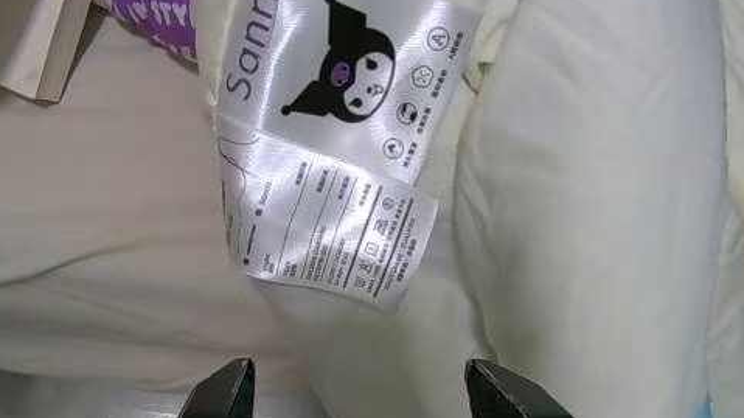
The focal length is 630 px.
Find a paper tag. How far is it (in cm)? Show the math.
Pixel: (314, 221)
Opposite edges: (224, 191), (418, 262)
Size in pixels = √((418 - 224)² + (262 - 191)²) = 207 px
Actual size ≈ 7.9 cm
Depth = focal length × actual size / size in pixels = 630 × 7.9 / 207 = 24.0 cm
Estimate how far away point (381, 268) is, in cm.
24.5
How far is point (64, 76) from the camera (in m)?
0.325
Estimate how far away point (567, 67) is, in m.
0.195
